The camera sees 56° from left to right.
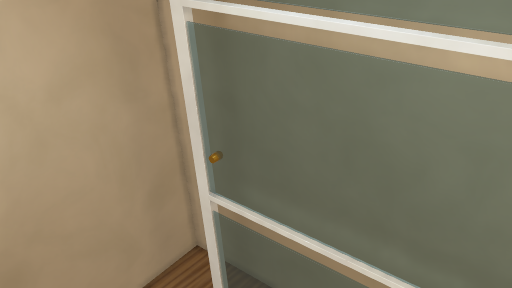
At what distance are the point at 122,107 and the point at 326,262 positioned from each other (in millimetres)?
1149

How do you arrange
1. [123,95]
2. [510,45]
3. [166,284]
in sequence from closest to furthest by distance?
1. [510,45]
2. [123,95]
3. [166,284]

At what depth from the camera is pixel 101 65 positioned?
2.02m

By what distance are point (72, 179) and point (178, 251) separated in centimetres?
89.1

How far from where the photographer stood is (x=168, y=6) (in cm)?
210.8

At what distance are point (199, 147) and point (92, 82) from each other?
573mm

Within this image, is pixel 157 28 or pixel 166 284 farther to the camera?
pixel 166 284

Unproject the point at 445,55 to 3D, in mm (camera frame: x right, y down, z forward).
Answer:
(554, -259, 1409)

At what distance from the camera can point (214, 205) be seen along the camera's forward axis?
1.96 meters

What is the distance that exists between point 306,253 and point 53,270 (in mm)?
1129

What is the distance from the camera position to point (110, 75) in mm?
2067

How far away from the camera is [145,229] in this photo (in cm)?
249.1

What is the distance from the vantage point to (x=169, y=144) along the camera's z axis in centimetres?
245.4

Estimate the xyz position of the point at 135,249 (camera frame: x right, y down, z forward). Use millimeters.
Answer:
(-618, 541, 2475)

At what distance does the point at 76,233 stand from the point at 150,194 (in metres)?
0.42

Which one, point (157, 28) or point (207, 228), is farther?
point (157, 28)

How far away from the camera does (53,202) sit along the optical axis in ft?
6.64

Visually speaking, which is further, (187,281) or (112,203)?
(187,281)

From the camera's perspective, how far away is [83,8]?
1.89 m

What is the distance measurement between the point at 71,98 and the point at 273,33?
2.818 ft

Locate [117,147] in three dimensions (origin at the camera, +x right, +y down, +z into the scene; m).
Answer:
(-0.633, 0.016, 2.203)

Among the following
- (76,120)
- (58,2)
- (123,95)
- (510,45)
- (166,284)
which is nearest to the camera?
(510,45)

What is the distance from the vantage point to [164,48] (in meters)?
2.25
